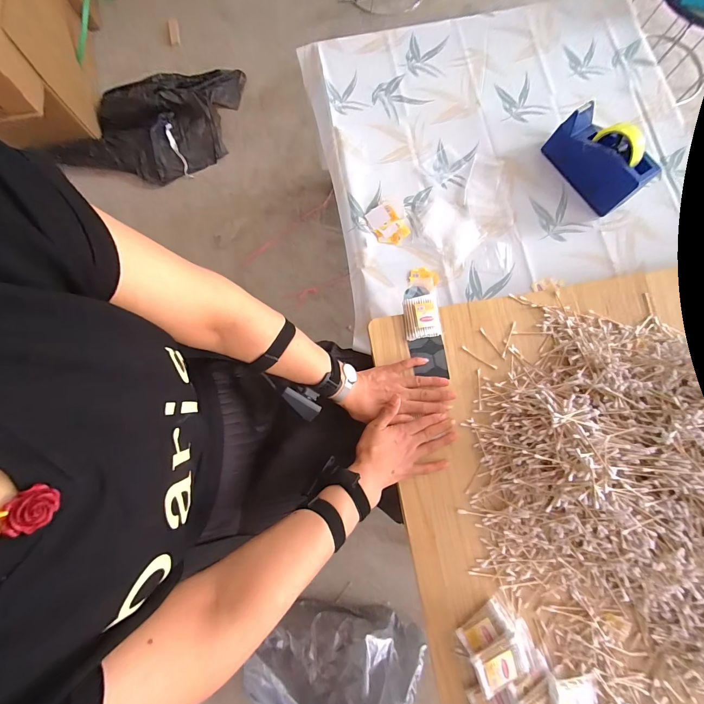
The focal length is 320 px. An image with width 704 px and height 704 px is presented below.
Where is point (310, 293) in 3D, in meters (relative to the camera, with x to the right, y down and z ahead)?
(-0.145, -0.206, 1.133)

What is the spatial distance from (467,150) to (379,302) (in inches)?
16.20

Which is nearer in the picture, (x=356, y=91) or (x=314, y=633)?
(x=356, y=91)

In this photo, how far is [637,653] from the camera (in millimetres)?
501

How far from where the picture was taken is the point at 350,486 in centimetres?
41.5

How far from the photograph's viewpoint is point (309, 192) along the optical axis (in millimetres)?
1254

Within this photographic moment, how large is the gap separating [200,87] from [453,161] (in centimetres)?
118.0

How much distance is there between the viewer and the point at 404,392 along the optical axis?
543 mm

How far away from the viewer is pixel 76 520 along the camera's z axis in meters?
0.185

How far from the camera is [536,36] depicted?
0.781 metres

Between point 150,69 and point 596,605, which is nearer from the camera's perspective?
point 596,605

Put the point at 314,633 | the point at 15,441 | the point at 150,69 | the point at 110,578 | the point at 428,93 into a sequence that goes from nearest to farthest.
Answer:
the point at 15,441, the point at 110,578, the point at 428,93, the point at 314,633, the point at 150,69

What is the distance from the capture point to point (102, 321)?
22.1 centimetres

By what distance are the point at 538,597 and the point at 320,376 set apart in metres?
0.491

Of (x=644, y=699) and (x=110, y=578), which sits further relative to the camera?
(x=644, y=699)

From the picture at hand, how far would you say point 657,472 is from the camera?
460mm

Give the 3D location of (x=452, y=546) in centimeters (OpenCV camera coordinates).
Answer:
(16.0, 31.1, 51.9)

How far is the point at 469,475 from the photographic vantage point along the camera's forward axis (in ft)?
1.778

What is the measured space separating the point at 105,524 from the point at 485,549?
0.528 meters

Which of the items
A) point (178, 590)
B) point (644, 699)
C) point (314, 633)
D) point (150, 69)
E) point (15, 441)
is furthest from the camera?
point (150, 69)

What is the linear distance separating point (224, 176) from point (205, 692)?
145.3 centimetres

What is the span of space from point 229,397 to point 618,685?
71.9 cm

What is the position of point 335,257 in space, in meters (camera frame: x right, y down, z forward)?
(-0.062, -0.355, 1.224)
